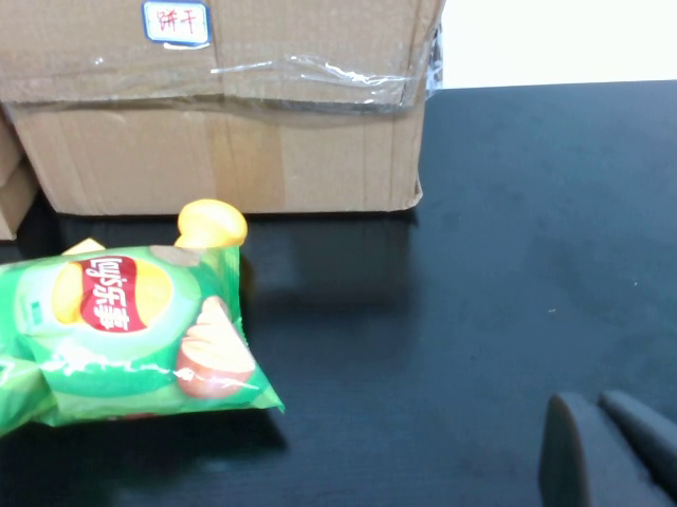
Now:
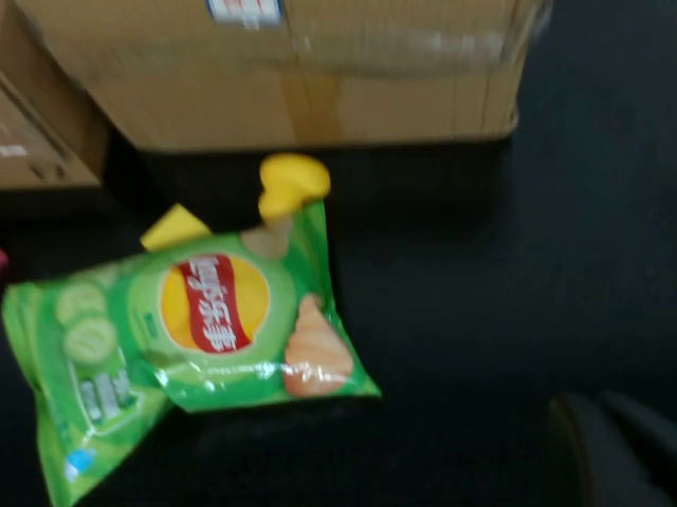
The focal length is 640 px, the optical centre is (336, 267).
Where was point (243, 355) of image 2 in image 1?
[135, 338]
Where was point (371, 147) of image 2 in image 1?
[290, 213]
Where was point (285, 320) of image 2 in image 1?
[186, 311]
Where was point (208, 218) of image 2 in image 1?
hidden
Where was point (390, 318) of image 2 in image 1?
[301, 350]
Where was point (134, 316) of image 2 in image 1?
[21, 303]
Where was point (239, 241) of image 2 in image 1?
[148, 250]
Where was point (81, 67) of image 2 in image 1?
[15, 96]
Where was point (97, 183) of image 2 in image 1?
[10, 237]
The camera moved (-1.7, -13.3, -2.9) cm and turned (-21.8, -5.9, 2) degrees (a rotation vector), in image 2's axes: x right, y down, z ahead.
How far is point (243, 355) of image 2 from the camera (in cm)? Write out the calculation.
Match in image 1: (135, 338)
Lens distortion: small
With the camera's turn undone = (135, 338) rotated by (21.8, 5.9, -2) degrees = (200, 97)
Parallax in y = 97 − 355 = -258 px
Pixels from centre = 97 − 267 = -170 px
Depth = (focal length × move down − pixels from centre × move ahead) / parallax = (640 × (-13.3) − (-170) × (-2.9)) / (-258) = (-8512 − 493) / (-258) = -9005 / (-258) = 34.9 cm
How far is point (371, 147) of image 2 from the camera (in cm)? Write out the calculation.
Match in image 1: (290, 213)
Lens distortion: small
With the camera's turn undone = (290, 213) rotated by (21.8, 5.9, -2) degrees = (349, -53)
Parallax in y = -53 − 147 = -200 px
Pixels from centre = -53 − 267 = -320 px
Depth = (focal length × move down − pixels from centre × move ahead) / parallax = (640 × (-13.3) − (-320) × (-2.9)) / (-200) = (-8512 − 928) / (-200) = -9440 / (-200) = 47.2 cm
